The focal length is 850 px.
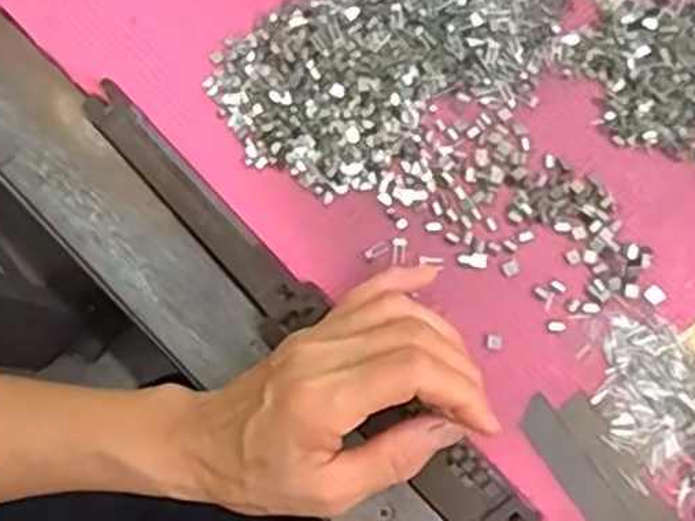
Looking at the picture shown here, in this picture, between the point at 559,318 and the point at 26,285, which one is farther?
the point at 26,285

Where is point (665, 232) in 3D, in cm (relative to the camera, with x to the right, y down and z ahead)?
(15.3, -1.3, 43.2)

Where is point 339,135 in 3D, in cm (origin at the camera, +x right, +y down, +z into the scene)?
(-0.5, -6.2, 42.0)

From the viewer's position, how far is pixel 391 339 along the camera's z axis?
1.124 feet

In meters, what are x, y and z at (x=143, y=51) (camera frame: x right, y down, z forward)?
(-0.104, -0.106, 0.424)

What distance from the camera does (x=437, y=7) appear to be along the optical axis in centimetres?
43.5

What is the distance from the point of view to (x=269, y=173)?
41.8cm

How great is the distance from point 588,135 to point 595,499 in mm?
176

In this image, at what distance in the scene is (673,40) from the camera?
44.1cm

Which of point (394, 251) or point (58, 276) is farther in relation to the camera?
point (58, 276)

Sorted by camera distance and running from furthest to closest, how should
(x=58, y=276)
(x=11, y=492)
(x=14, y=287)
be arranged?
(x=58, y=276), (x=14, y=287), (x=11, y=492)

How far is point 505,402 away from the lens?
1.328 ft

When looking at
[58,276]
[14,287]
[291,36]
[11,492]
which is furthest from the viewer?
[58,276]

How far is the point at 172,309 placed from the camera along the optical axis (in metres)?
0.410

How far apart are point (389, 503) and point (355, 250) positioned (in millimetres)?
121

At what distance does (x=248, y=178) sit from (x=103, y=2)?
120mm

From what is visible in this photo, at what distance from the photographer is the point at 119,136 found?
1.344 ft

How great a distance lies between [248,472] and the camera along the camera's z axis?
0.343 metres

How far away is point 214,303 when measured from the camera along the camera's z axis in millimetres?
411

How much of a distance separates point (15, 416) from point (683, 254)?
1.059 ft

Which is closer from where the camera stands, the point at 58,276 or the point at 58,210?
the point at 58,210

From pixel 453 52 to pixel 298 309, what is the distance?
0.502ft

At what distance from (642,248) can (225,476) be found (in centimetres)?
22.7
